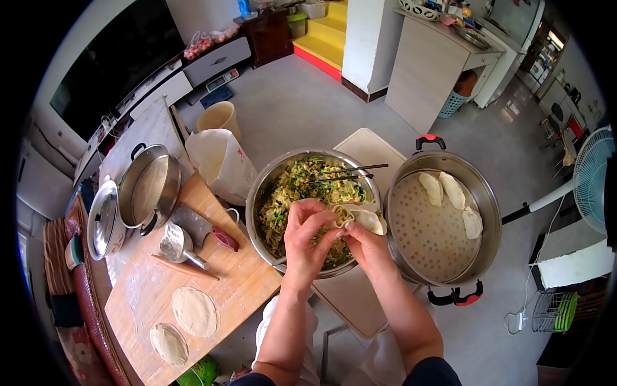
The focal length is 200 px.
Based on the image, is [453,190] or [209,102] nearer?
[453,190]

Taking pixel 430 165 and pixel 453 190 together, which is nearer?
pixel 453 190

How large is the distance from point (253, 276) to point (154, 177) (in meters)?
0.610

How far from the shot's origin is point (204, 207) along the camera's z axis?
554mm

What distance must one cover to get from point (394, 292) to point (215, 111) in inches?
47.80

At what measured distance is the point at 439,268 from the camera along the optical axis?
16.58 inches

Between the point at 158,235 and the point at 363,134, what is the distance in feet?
2.696

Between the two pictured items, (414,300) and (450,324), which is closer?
(414,300)

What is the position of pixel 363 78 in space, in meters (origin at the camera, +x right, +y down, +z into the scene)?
(0.303, -0.843, 1.143)

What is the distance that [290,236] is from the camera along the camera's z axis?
29.6 centimetres

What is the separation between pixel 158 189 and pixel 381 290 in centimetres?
82.2

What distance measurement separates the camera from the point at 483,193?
408 millimetres

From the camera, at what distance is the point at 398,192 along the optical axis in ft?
1.655

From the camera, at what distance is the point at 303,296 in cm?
30.4

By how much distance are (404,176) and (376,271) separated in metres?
0.304

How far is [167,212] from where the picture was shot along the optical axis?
539 millimetres

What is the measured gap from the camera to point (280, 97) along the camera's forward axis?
138.1cm

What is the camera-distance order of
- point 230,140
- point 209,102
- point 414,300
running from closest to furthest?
point 414,300 → point 230,140 → point 209,102

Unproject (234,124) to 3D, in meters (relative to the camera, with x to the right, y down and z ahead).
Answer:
(-0.505, -0.457, 1.029)

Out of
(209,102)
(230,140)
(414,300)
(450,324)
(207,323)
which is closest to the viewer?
(414,300)

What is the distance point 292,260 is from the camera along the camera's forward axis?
0.960ft

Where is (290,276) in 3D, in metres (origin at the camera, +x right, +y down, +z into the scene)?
(-0.047, 0.121, 0.302)

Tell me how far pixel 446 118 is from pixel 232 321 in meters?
1.776
